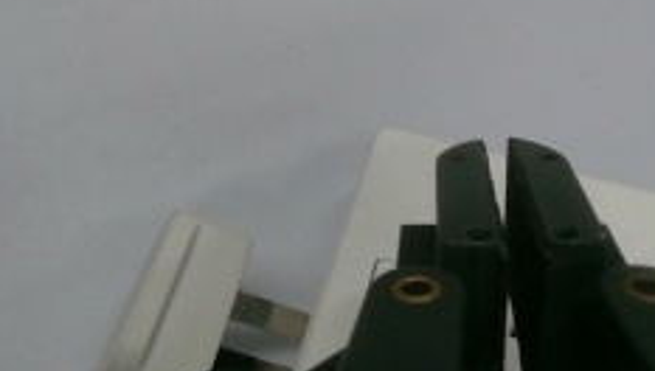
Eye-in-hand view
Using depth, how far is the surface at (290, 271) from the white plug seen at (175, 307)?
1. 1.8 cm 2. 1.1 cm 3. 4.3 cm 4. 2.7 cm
3. 4.3 cm
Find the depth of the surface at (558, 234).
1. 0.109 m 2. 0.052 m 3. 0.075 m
3. 0.075 m
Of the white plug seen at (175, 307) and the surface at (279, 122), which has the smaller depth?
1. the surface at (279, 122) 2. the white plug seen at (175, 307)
2. the white plug seen at (175, 307)
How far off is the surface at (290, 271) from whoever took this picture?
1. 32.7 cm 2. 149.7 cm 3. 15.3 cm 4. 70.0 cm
3. 15.3 cm
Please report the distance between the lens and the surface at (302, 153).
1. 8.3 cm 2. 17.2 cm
2. 17.2 cm
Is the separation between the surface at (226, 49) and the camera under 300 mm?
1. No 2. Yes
2. Yes
